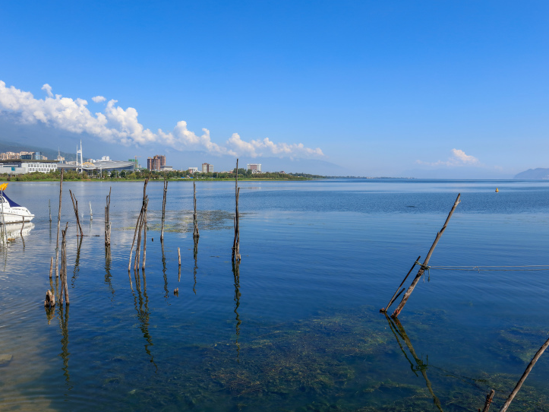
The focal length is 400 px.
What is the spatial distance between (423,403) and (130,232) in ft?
87.4

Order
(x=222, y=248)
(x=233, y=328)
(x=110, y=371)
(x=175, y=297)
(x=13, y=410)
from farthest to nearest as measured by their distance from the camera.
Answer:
1. (x=222, y=248)
2. (x=175, y=297)
3. (x=233, y=328)
4. (x=110, y=371)
5. (x=13, y=410)

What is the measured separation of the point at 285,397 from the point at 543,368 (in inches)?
263

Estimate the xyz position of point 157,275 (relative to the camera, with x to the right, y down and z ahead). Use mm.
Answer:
(-5371, 3216, 18831)

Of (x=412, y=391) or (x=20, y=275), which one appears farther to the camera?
(x=20, y=275)

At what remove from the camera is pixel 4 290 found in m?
15.8

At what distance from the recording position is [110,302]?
585 inches

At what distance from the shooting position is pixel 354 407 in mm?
8436

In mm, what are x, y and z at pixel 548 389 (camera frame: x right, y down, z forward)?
(6249, 4183, 9017)

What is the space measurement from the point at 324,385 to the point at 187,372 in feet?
10.9

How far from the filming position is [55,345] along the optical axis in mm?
11077

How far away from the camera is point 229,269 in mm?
20122

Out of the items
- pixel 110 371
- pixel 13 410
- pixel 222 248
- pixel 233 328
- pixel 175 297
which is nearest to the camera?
pixel 13 410

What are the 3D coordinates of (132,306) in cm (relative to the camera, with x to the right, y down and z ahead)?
(-501, 357, 1447)

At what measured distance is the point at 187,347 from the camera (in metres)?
11.2

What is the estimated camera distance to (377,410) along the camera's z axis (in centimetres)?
834

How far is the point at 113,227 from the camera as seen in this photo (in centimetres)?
3397

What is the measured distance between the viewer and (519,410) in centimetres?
827

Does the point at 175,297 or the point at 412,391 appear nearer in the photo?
the point at 412,391

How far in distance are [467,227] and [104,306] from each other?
29998mm

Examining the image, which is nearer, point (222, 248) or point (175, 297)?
point (175, 297)

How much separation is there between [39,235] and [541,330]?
103 feet

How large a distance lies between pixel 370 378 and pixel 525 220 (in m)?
37.1
